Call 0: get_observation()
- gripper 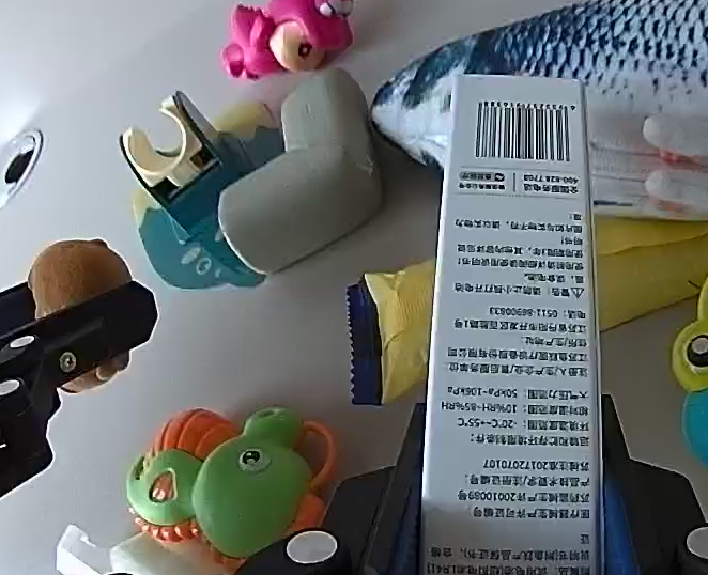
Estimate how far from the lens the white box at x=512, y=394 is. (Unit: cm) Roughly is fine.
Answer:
About 10 centimeters
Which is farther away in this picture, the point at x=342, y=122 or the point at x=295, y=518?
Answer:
The point at x=342, y=122
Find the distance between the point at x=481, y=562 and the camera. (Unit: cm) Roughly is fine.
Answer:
About 9 centimeters
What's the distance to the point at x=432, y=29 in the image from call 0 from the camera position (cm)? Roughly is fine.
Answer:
About 28 centimeters
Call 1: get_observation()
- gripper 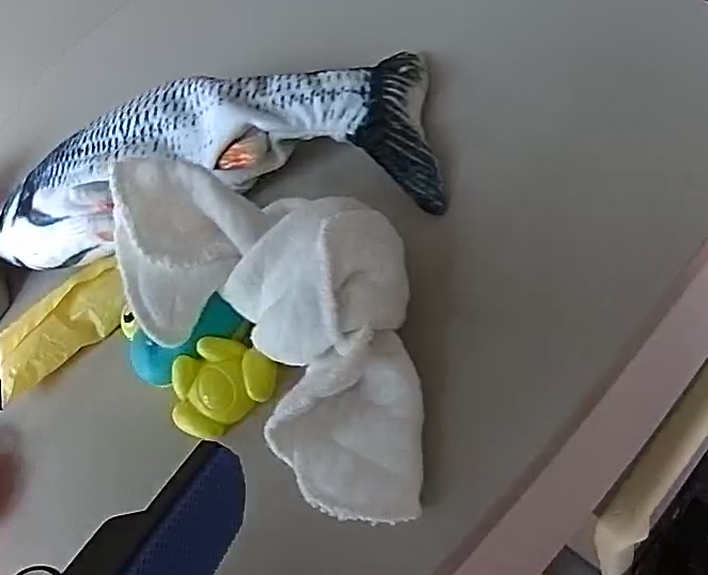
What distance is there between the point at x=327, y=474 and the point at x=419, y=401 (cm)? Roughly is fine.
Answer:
About 4 centimeters
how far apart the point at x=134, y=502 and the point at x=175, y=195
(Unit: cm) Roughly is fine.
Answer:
About 12 centimeters
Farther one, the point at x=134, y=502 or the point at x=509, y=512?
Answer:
The point at x=134, y=502
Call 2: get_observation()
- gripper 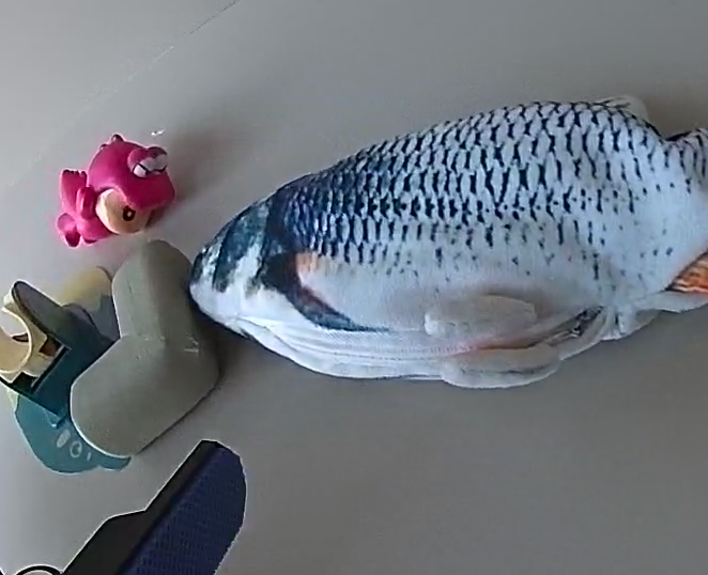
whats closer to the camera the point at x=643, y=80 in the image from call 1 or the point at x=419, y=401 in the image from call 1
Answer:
The point at x=419, y=401 in the image from call 1
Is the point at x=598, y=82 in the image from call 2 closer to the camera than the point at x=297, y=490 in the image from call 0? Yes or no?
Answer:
No
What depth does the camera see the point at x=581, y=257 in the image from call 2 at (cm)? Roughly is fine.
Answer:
About 16 centimeters
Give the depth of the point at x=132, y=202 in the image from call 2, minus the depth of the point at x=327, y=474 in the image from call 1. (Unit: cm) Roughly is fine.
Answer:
8 centimeters
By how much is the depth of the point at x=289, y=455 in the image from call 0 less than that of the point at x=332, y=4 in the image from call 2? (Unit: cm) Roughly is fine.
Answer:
15 centimeters
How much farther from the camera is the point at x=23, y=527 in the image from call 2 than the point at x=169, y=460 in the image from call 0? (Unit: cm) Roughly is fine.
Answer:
6 centimeters
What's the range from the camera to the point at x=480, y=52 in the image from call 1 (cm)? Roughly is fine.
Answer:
About 31 centimeters
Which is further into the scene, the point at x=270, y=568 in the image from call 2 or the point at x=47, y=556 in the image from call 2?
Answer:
The point at x=47, y=556 in the image from call 2
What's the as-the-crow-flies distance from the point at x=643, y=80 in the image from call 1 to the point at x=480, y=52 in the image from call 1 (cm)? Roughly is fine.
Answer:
About 8 centimeters
